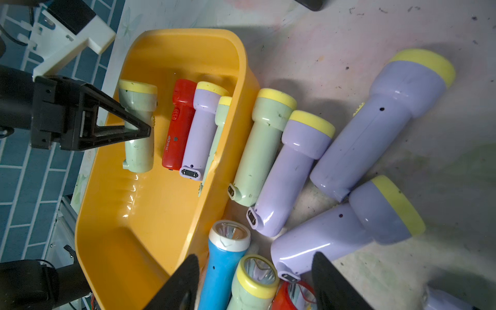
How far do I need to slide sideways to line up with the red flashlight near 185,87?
Left: 9.1 centimetres.
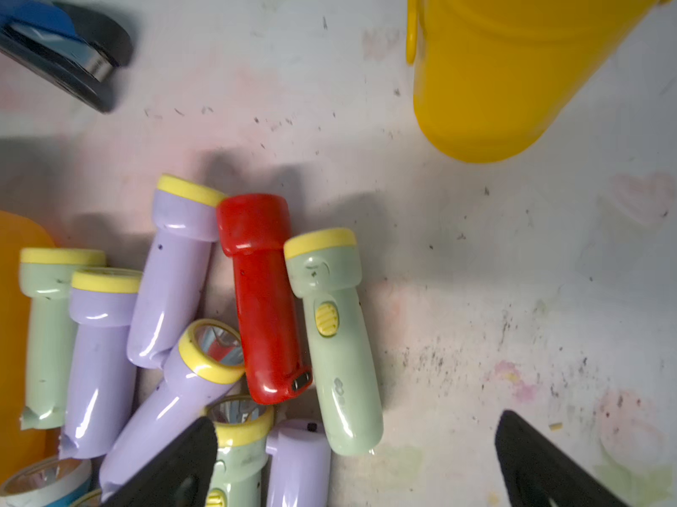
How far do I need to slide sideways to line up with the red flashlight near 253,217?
Left: 6.0 centimetres.
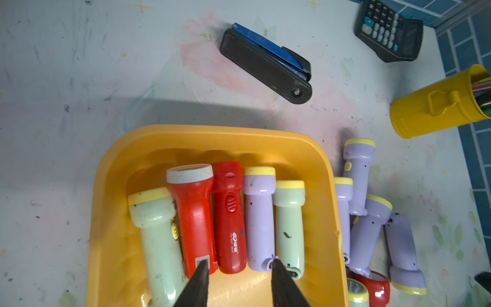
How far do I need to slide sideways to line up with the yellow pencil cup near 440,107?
Right: 36.1 centimetres.
